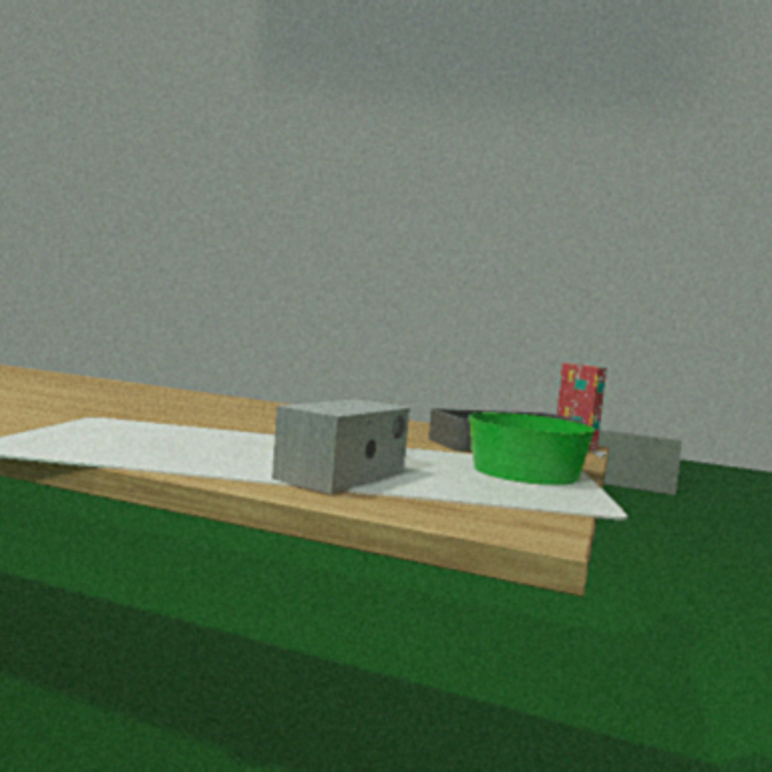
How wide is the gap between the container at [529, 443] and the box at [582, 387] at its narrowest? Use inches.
Approx. 6.5in.
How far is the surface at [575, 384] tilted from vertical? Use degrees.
Approx. 0 degrees.
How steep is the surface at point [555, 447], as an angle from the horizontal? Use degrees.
Approx. 80 degrees.
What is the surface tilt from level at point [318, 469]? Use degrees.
Approx. 90 degrees.
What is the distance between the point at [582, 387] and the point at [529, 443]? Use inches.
Approx. 12.5in.
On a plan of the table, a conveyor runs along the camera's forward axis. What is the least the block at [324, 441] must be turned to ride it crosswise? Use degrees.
Approx. 58 degrees.
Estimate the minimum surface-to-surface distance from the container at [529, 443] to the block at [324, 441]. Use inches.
Approx. 3.0in.
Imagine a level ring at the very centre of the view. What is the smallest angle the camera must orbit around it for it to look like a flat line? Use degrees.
Approx. 5 degrees.
